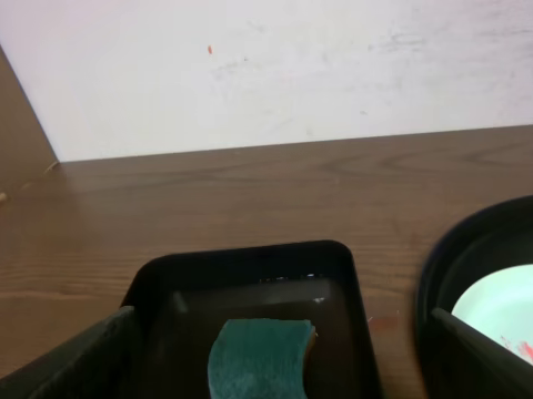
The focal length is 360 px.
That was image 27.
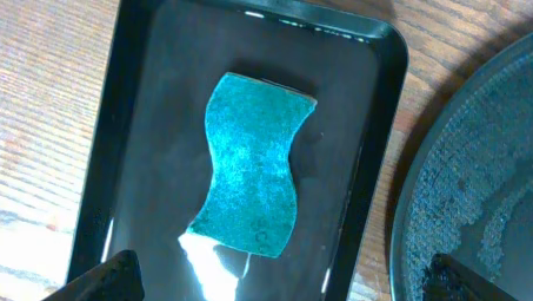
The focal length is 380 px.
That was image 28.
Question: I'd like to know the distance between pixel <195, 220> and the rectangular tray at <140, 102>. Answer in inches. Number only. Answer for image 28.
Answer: 3.8

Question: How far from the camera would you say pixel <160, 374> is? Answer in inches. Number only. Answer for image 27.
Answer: 10.9

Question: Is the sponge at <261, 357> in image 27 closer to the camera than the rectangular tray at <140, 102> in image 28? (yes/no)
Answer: Yes

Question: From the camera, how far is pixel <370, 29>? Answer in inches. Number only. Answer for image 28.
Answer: 10.1

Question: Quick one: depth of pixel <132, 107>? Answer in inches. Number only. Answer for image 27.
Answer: 24.5

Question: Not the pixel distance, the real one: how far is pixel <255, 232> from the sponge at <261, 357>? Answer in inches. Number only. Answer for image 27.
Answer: 7.5

